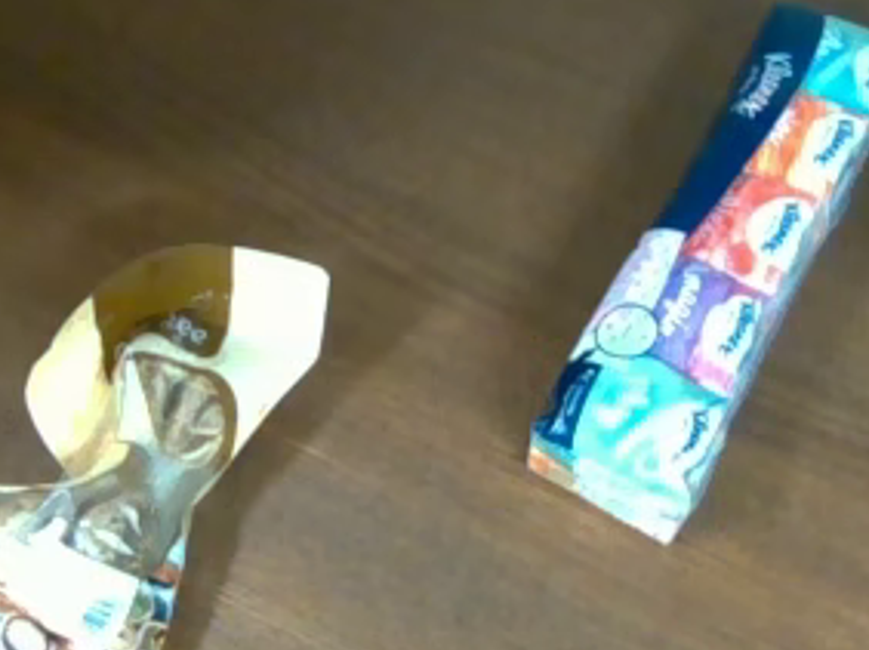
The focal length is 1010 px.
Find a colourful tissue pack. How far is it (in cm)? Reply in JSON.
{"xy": [654, 383], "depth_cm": 40.7}
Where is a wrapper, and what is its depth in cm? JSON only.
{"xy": [44, 565], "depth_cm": 40.8}
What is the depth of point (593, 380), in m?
0.411
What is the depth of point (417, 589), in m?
0.441
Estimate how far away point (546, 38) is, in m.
0.556
